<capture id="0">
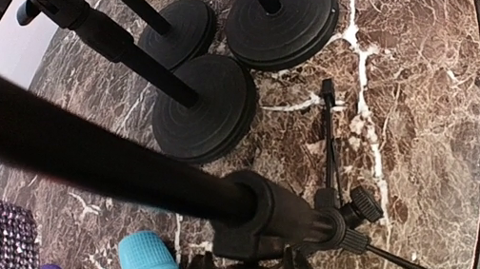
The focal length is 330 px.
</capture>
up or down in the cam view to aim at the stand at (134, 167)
up
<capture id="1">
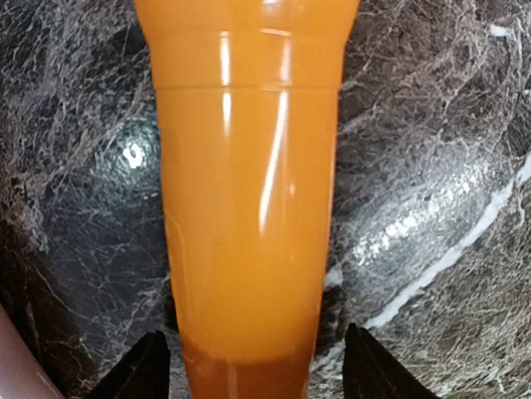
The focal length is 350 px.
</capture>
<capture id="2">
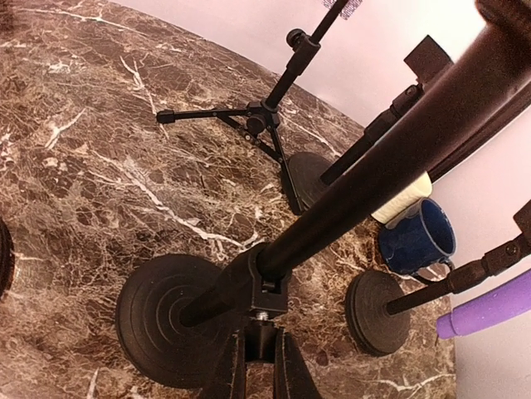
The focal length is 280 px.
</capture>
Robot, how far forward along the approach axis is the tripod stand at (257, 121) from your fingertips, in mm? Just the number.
249
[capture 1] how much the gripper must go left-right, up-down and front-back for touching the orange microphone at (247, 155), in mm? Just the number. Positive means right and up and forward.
-3, +62, -3
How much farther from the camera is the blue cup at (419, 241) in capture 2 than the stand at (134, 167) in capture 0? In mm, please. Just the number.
269
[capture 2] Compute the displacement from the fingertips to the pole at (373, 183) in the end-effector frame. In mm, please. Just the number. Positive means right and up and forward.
+25, +65, -8
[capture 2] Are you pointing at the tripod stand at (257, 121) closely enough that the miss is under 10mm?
no
